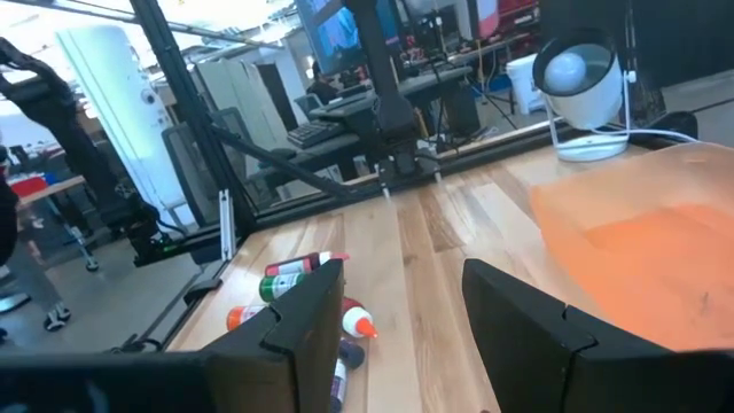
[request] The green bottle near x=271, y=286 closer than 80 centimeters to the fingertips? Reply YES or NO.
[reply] YES
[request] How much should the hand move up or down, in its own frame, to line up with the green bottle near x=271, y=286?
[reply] down by 20.1 centimeters
